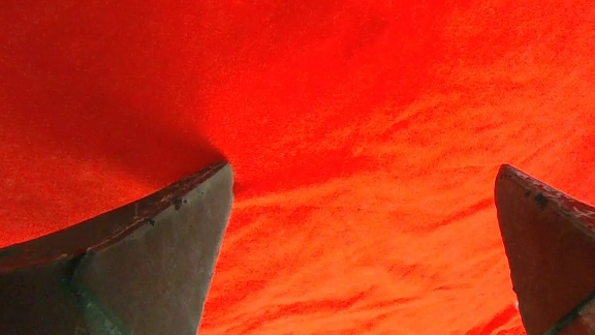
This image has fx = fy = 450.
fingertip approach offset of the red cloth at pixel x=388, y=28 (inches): 1.5
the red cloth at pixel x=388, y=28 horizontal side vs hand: right
